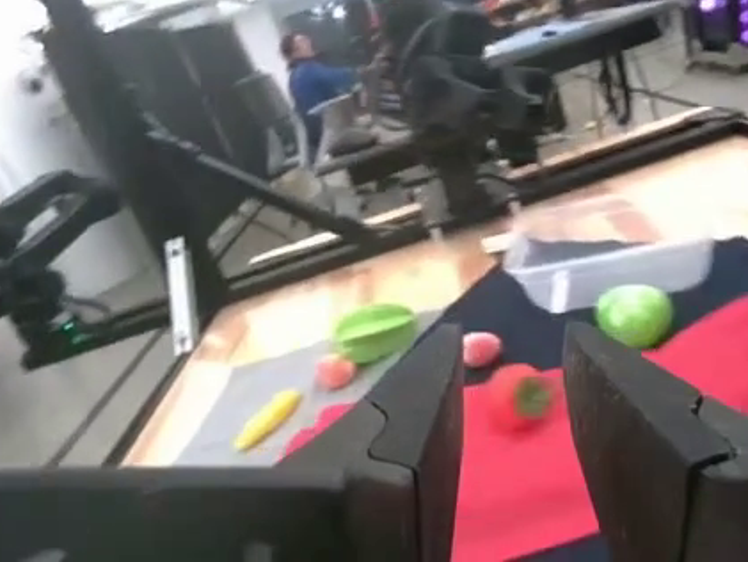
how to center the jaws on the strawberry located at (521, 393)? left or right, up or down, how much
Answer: 0.027 meters right and 0.155 meters down
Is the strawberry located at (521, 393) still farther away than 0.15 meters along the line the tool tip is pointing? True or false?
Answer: True
